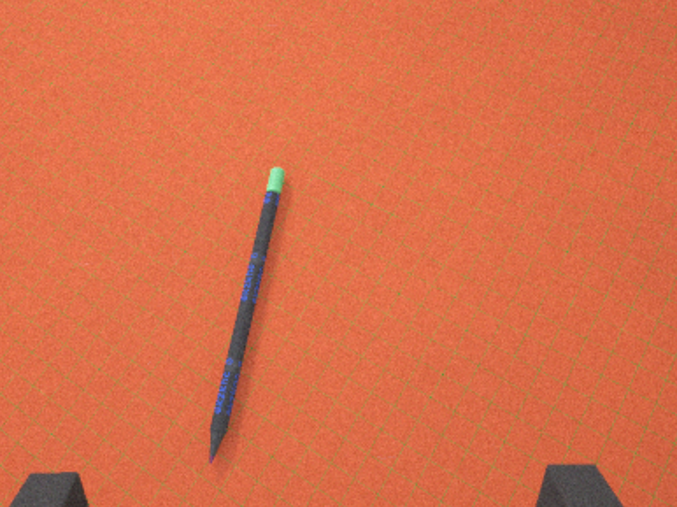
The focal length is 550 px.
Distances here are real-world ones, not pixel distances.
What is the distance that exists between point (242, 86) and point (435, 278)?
0.512 ft

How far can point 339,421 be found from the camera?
242mm

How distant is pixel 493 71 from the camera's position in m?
0.305

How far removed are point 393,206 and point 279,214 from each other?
2.30 inches

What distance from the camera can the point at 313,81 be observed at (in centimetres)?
31.1

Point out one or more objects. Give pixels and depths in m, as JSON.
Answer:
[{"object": "pen", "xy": [246, 311], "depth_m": 0.255}]

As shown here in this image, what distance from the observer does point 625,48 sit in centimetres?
30.5

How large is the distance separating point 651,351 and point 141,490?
0.231 metres

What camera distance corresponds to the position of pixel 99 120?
0.311 metres

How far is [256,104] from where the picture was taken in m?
0.307

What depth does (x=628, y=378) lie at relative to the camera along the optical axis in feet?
0.794

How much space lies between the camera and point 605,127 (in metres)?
0.288

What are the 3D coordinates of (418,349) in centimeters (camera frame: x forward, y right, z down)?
(25.2, 3.6, 4.4)

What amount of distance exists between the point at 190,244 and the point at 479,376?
0.506ft

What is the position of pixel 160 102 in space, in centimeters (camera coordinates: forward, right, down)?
(31.2, -10.3, -8.8)
